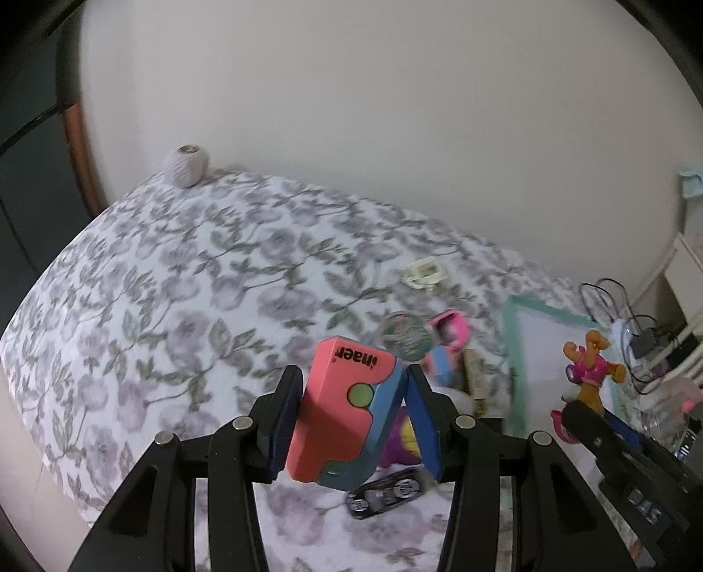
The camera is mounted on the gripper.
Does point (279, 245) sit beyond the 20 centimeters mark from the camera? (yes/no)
yes
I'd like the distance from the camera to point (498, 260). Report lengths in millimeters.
Roughly 434 millimeters from the viewpoint.
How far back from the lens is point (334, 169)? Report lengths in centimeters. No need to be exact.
51 centimeters, roughly.
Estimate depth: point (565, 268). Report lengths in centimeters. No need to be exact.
The camera is 47 centimeters from point (565, 268).
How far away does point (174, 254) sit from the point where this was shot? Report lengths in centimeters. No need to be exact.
It's roughly 35 centimeters from the lens.
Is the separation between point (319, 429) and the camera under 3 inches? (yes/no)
no
